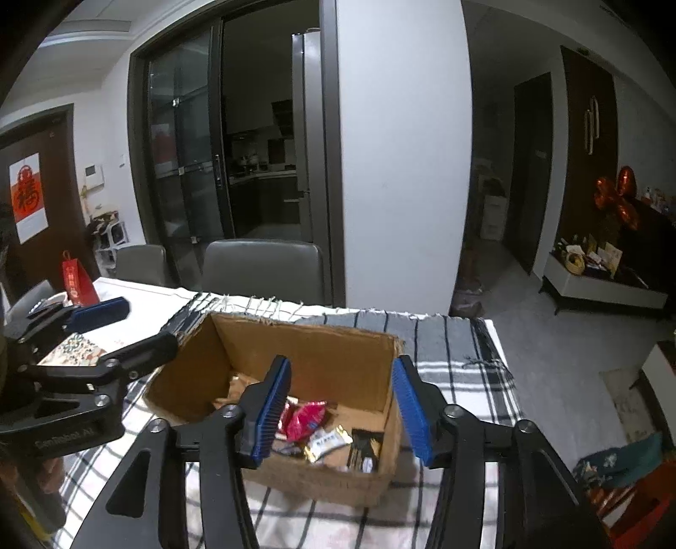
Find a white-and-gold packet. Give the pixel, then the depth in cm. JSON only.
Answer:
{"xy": [329, 441], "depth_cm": 28.2}

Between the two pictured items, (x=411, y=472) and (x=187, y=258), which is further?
(x=187, y=258)

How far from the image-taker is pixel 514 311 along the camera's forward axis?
1678 mm

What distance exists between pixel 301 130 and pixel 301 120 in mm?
58

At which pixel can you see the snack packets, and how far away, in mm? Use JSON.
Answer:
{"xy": [310, 422], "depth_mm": 291}

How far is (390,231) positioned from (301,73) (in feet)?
3.462

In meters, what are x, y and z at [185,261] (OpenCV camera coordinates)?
(-1.219, -0.227, 1.754)

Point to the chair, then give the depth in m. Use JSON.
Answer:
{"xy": [262, 266], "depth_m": 0.634}

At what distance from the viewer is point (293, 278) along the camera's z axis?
614 millimetres

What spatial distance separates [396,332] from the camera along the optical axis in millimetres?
486

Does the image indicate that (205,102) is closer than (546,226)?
Yes

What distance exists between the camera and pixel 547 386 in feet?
3.461

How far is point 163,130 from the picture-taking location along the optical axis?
121.3cm

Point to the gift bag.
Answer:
[75, 283]

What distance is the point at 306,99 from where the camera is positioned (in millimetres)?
1122

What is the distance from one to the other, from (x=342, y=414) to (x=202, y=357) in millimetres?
197

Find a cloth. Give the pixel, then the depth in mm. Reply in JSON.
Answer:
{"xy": [456, 371], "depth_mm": 392}

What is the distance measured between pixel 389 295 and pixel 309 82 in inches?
49.81

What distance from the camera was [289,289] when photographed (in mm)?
617

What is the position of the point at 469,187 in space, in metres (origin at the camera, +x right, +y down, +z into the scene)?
(0.586, -0.479, 1.034)

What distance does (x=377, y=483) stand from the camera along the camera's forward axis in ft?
0.480

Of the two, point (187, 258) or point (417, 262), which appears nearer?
point (417, 262)
